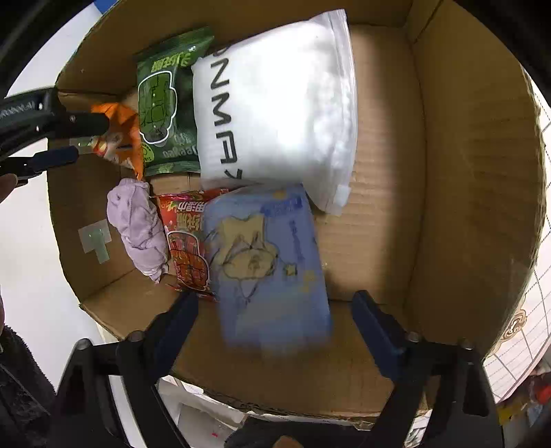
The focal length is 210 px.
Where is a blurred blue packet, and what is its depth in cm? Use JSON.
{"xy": [271, 261], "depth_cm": 12.2}
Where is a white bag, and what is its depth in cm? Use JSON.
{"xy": [275, 114], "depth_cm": 8.5}
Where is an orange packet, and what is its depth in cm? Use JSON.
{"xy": [120, 137], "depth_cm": 13.4}
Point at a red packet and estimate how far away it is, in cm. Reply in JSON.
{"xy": [186, 248], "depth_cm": 14.9}
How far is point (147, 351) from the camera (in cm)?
6.4
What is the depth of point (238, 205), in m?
0.119
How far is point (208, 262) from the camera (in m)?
0.128
